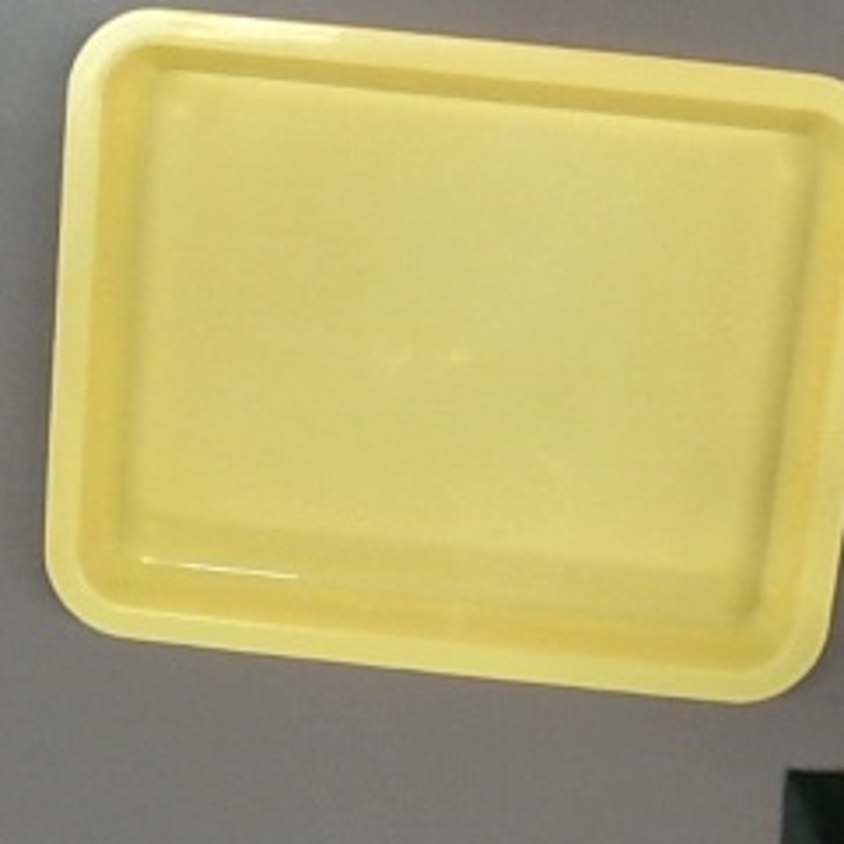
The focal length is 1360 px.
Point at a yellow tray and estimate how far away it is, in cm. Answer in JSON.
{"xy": [460, 358], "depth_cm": 58.5}
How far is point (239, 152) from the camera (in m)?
0.574
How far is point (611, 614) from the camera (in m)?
0.600
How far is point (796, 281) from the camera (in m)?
0.575
